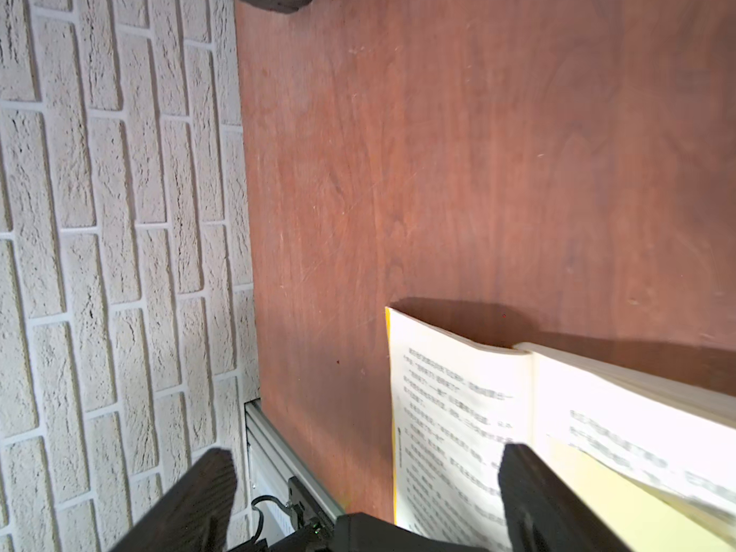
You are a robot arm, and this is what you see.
what's the forward distance to the page @ (458, 383) from the fingertips along the approach axis
In centimeters, please. Around 12.6 centimetres to go.
If you want to line up with the page @ (458, 383), is it a left or a right move? Right, judging by the image.
